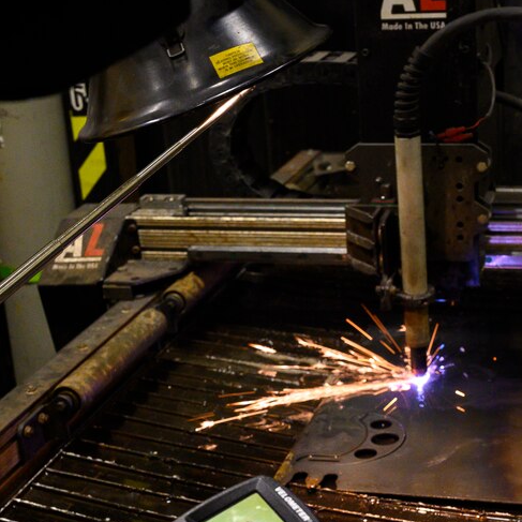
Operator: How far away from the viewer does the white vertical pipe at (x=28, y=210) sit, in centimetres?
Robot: Close to 225.7 cm.
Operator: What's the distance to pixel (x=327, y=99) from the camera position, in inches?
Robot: About 92.0 in from the camera.
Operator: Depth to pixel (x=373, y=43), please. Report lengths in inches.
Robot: 56.7 in from the camera.
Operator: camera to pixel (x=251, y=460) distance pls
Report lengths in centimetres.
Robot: I'd say 140.8 cm.
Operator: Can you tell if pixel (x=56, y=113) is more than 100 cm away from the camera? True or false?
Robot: true
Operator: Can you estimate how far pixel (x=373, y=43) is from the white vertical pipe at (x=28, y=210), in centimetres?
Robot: That's roughly 88.7 cm.
